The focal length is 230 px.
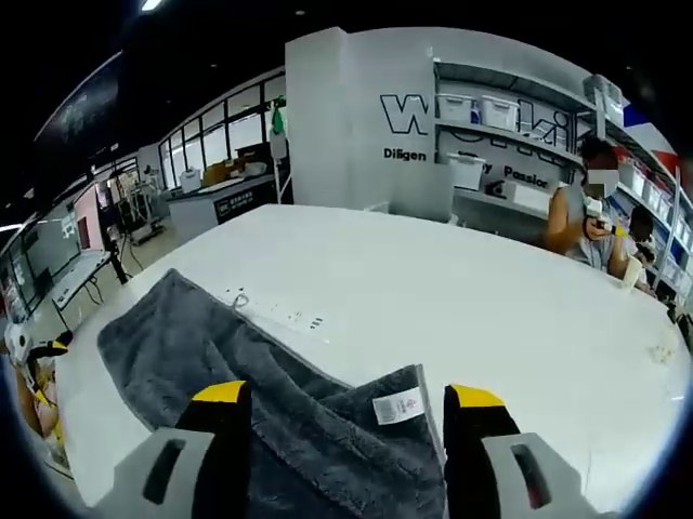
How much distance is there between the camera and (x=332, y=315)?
0.38m

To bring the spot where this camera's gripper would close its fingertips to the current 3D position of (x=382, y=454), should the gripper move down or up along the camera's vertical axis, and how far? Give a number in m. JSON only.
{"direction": "down", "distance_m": 0.120}

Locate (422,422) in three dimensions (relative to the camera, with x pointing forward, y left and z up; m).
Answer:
(0.189, -0.076, -0.149)

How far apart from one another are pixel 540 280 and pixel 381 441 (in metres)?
0.53

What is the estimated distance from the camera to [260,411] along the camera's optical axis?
20.9 centimetres

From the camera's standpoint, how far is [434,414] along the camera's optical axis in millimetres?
221

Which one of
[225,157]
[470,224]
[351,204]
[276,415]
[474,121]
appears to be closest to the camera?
[276,415]

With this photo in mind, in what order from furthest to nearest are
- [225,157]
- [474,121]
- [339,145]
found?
[225,157] → [339,145] → [474,121]

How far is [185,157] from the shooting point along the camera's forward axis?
386.0cm

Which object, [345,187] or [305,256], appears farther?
[345,187]

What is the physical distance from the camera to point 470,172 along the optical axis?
4.665 feet

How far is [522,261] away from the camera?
1.645ft

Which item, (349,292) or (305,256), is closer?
(349,292)

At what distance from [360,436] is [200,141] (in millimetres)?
5465

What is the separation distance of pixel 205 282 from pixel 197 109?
4.99 metres

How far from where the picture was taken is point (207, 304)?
38.4 centimetres

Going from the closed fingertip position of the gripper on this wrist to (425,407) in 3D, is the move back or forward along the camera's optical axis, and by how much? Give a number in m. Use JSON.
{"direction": "forward", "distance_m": 0.068}

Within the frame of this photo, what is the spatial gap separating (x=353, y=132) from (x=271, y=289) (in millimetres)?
2257

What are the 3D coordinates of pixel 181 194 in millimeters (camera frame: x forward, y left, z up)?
(2114, 2047, 1016)

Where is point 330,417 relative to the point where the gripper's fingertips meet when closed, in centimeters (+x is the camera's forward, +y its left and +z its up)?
(7.5, 2.9, -9.0)

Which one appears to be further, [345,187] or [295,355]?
[345,187]

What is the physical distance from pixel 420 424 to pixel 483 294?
31.0 cm

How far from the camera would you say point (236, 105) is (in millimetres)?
2774

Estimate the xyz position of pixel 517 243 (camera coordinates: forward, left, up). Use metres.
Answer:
(0.592, -0.552, 0.108)

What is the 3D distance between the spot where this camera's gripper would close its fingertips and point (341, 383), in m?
0.16

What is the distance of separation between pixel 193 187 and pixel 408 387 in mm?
3018

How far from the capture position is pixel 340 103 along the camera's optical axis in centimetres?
192.9
